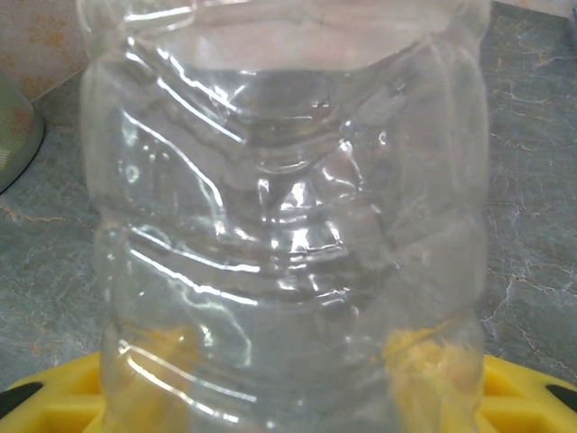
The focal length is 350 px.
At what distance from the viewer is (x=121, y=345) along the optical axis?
272 millimetres

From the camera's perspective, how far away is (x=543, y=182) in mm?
290

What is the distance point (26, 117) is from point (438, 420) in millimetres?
535

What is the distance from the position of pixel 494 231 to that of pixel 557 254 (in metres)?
0.044

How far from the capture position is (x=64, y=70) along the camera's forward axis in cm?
54.4

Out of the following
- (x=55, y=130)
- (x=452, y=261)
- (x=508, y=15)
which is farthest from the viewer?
(x=55, y=130)

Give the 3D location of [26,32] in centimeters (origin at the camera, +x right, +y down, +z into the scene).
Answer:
(-39.6, -27.0, 52.2)

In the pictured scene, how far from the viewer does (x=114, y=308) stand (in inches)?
11.52

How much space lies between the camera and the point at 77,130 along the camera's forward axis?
443 mm

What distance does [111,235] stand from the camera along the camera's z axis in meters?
0.337

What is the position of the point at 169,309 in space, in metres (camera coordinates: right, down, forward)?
(-0.096, 0.075, 0.273)

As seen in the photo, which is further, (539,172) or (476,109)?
(476,109)

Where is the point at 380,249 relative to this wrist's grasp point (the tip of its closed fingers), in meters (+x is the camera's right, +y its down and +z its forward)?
(0.070, -0.007, 0.184)

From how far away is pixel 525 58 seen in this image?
1.218 ft

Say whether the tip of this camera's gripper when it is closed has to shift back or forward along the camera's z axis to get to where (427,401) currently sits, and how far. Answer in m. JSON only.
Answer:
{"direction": "back", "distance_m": 0.028}

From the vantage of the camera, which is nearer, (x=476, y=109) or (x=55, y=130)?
(x=476, y=109)

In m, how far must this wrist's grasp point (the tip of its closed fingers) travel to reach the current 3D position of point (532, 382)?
0.053

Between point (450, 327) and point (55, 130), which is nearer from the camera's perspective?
point (450, 327)

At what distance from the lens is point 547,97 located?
1.103 ft

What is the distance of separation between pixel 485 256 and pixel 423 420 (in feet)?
0.759

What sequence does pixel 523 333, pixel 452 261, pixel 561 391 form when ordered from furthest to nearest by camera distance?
pixel 452 261, pixel 523 333, pixel 561 391

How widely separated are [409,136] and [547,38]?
0.680ft

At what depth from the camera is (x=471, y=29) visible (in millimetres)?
411

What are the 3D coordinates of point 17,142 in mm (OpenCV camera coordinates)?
(-323, -84, 410)

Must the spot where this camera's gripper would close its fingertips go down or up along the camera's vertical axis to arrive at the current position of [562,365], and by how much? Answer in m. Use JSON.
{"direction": "down", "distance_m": 0.061}

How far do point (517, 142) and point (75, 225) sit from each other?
43.4 centimetres
